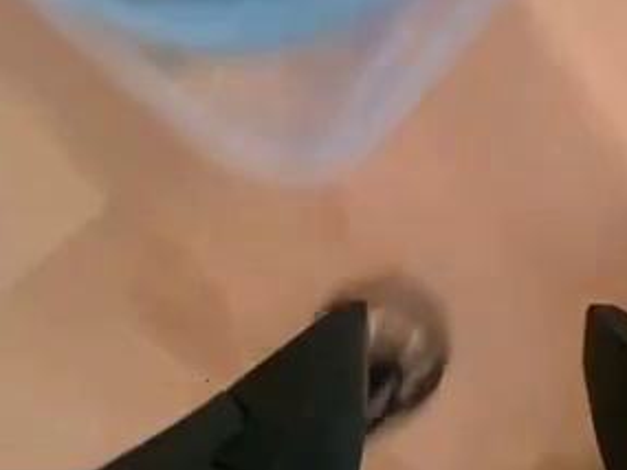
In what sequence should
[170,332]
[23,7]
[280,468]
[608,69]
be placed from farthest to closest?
[608,69] → [170,332] → [23,7] → [280,468]

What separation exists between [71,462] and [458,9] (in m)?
0.18

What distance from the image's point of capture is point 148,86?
0.21 meters

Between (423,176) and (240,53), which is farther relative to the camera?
(423,176)

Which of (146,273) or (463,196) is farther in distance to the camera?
(463,196)

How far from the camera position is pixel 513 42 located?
0.767 ft

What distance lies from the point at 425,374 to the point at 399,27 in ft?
0.38

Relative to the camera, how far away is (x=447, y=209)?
0.779 feet

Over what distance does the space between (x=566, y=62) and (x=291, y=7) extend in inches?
3.98

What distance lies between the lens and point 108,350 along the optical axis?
218 millimetres

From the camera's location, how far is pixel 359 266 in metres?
0.23

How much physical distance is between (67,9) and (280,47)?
0.188ft

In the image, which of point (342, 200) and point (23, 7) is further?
point (342, 200)

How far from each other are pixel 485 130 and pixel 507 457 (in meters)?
0.12

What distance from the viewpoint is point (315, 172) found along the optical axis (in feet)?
0.74

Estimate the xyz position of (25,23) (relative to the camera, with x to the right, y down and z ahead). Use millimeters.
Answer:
(-75, -56, 199)

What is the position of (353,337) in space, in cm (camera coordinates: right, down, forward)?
(0.5, 1.3, 9.2)

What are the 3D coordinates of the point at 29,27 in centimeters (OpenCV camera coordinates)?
(-7.4, -5.5, 20.0)

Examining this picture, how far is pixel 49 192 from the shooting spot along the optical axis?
0.681 feet

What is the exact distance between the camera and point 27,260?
0.686 feet

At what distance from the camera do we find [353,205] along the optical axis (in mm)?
229

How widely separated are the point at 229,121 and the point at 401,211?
6.2 centimetres

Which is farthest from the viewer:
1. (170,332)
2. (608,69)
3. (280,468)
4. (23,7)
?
(608,69)
